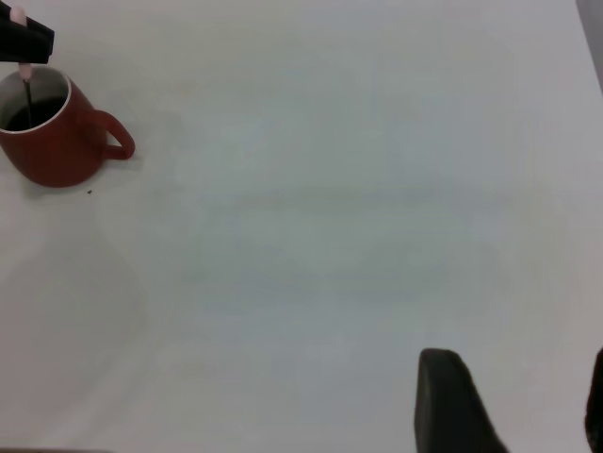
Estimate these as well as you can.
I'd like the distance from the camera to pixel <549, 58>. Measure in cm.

about 66.5 cm

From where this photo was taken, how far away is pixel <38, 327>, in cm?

about 51.8 cm

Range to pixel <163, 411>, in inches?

about 18.8 in

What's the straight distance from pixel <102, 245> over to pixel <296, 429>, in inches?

about 10.1 in

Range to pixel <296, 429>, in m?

about 0.465 m

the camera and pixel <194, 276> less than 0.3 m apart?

no

